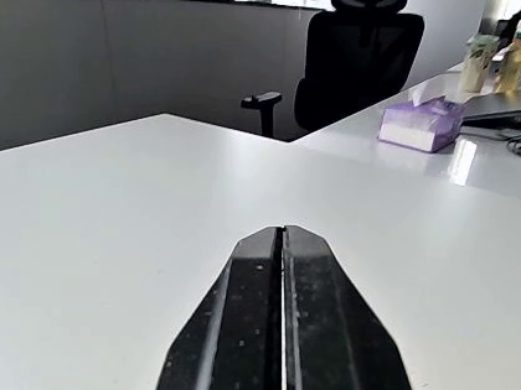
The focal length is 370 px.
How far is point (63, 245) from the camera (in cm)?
32.1
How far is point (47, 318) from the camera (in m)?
0.25
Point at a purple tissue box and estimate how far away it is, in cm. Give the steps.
Pixel: (426, 126)
Edge pixels: (385, 112), (458, 131)
Size in the image = √((458 − 385)² + (131 − 112)²) = 75 px
Physical size ≈ 12.4 cm
Depth = focal length × physical size ÷ size in the image = 370 × 12.4 ÷ 75 = 61.2 cm
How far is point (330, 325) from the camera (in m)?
0.06
